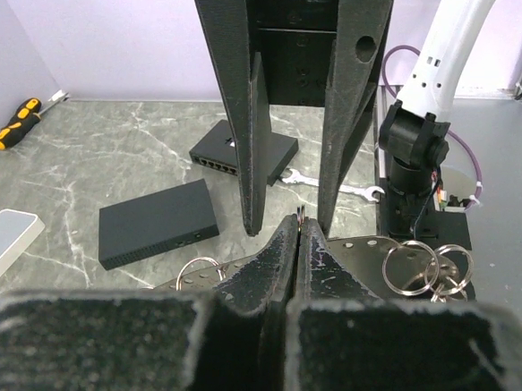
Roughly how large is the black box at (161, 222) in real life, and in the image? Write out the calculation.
Actual span ≈ 15.9 cm
Opposite edges: (98, 240), (212, 208)
Span in the image = √((212 - 98)² + (240 - 208)²) = 118 px
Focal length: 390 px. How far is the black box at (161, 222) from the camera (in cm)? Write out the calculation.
Distance from the camera = focal length · actual span / span in the image = 390 · 15.9 / 118 = 52.6 cm
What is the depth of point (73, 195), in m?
0.627
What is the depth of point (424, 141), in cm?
48.4
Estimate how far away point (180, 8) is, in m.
0.724
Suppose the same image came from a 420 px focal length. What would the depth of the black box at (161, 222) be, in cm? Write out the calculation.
Distance from the camera = focal length · actual span / span in the image = 420 · 15.9 / 118 = 56.6 cm
